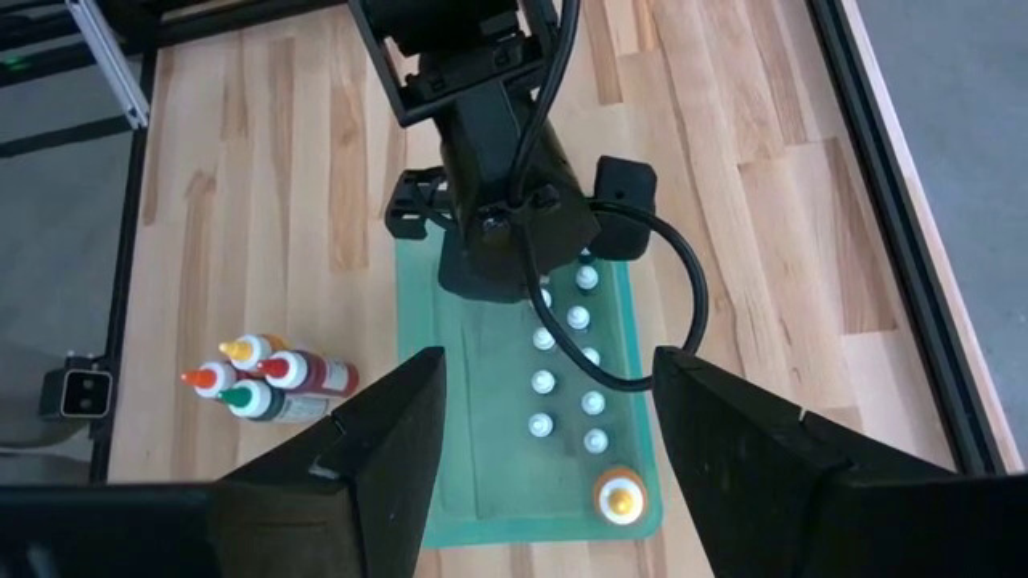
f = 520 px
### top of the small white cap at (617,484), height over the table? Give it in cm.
About 10cm

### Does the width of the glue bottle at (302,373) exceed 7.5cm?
No

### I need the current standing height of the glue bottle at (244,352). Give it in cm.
About 11cm

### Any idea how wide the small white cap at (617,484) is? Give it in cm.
About 3cm

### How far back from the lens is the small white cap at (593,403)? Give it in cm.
About 39cm

